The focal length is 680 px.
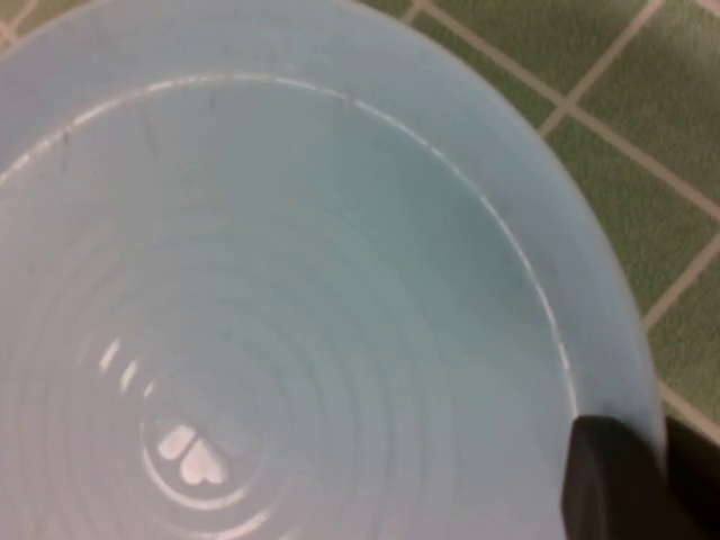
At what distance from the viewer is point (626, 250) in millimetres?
176

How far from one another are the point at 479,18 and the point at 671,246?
82 mm

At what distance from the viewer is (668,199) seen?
0.176 m

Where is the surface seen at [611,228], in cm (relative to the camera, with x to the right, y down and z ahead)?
(6.8, -1.3, 17.8)

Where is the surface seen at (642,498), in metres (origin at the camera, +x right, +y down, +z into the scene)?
(0.036, 0.027, 0.085)

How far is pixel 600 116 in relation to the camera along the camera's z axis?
7.19 inches

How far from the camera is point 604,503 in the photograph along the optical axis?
0.085 meters

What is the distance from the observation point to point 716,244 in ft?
0.565

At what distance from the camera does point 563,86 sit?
186 millimetres

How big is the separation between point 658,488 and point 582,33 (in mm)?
139

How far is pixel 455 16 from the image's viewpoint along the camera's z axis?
0.195m

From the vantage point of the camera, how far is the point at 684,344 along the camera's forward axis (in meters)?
0.170

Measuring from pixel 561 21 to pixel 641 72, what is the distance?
0.026 m

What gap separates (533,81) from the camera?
18.8 cm

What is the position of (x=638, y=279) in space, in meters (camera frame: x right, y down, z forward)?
(0.073, 0.000, 0.175)
